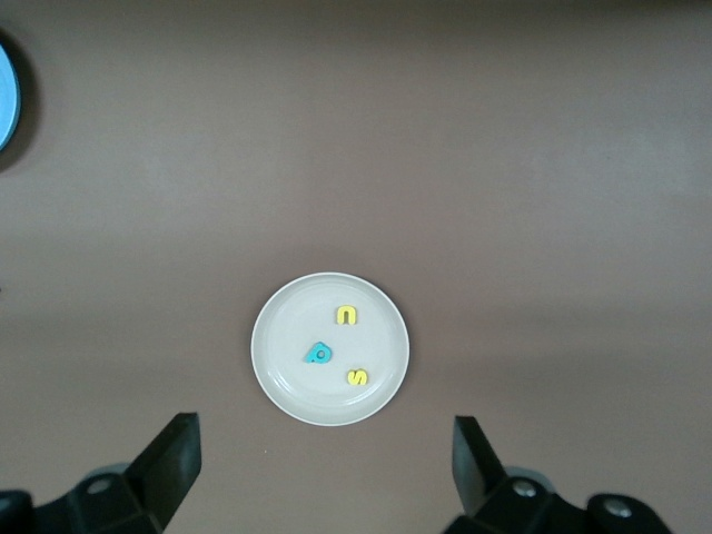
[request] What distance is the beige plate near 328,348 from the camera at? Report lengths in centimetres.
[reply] 55.5 cm
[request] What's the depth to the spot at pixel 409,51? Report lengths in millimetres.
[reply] 525 mm
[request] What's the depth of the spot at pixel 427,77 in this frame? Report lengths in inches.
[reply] 20.8 in
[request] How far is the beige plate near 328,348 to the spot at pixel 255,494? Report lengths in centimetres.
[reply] 23.3 cm
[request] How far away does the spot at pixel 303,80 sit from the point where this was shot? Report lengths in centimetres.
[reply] 53.1 cm
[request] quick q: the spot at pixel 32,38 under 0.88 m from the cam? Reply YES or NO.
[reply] YES
